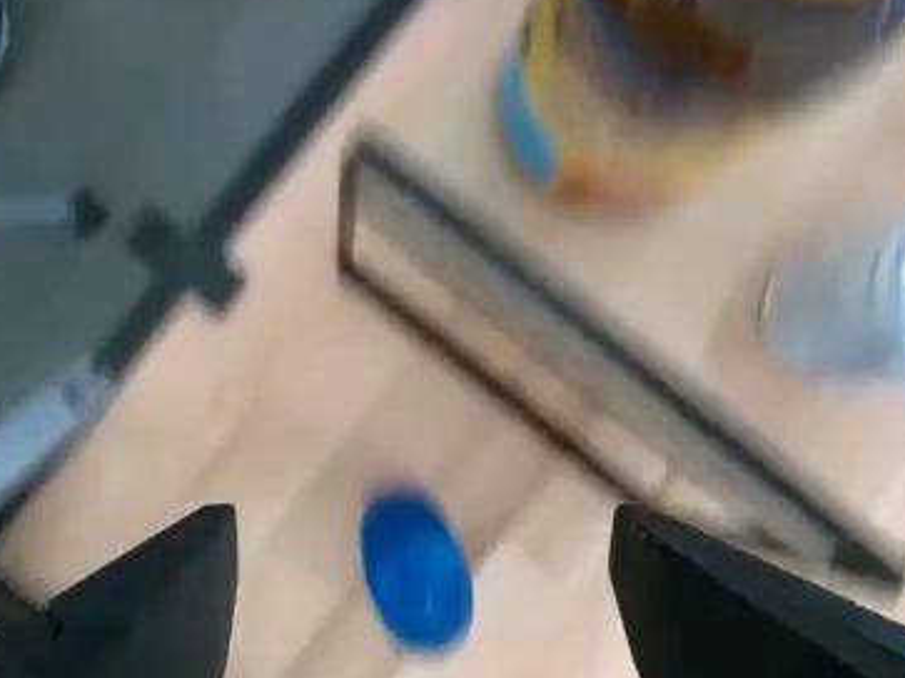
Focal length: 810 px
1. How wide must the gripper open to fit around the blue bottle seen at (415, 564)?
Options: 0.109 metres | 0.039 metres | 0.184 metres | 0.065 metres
0.039 metres
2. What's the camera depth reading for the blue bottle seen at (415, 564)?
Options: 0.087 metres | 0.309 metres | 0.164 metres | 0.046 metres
0.309 metres
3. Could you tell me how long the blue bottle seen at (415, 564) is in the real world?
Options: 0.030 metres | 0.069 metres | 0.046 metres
0.069 metres
